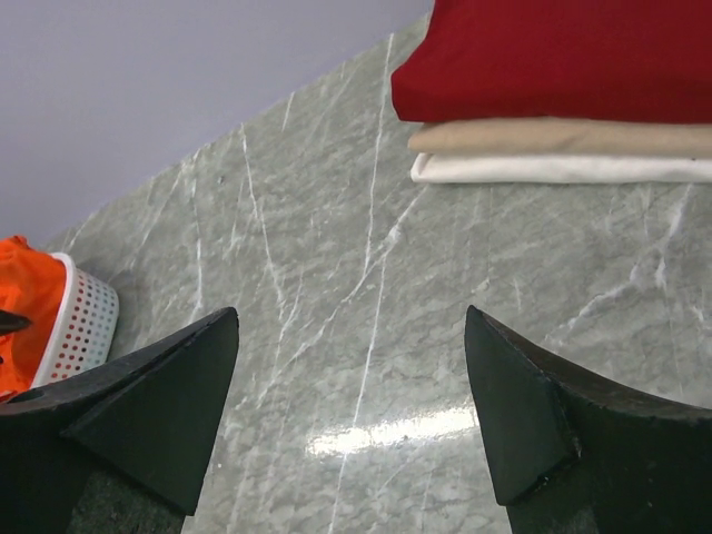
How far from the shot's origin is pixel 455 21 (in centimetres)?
36.2

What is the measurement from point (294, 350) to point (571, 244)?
26.6 cm

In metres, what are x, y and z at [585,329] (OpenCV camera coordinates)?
(0.156, 0.046, 0.307)

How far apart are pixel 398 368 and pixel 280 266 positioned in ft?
0.610

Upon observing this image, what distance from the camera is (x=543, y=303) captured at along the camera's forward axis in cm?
32.8

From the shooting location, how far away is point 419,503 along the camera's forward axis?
32.0 cm

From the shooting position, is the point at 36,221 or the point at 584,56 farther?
the point at 36,221

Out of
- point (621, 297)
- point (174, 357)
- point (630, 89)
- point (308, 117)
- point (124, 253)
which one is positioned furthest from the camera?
point (124, 253)

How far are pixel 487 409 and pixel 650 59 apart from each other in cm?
25.6

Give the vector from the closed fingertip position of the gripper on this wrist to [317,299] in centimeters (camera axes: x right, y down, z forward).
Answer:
(-4.2, 1.7, 28.9)

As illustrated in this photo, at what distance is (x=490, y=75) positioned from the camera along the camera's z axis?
0.313 m

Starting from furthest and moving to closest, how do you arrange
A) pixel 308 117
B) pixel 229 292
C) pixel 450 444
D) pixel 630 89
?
pixel 308 117 > pixel 229 292 > pixel 450 444 > pixel 630 89

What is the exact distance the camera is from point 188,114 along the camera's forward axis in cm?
61.1

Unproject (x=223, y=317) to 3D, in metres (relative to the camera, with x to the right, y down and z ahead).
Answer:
(-0.043, 0.016, 0.134)

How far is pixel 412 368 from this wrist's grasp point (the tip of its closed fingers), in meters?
0.227

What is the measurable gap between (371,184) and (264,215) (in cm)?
14.7

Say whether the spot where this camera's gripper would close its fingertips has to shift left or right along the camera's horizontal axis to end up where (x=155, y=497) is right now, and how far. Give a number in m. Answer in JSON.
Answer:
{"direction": "left", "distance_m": 0.039}

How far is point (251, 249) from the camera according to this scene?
1.689 ft

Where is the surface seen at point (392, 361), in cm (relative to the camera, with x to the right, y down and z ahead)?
(2.3, 8.2, 37.3)

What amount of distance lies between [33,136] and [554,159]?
2.267 feet

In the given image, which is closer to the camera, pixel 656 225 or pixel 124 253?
pixel 656 225

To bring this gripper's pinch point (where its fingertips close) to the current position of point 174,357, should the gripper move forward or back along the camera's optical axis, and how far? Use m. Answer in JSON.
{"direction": "back", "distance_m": 0.049}

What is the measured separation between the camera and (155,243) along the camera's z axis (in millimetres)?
625

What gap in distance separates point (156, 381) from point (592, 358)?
29.0cm

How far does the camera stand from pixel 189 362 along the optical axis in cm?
10.8

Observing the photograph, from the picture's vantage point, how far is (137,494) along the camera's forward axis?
0.085m

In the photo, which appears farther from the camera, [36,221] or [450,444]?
[36,221]
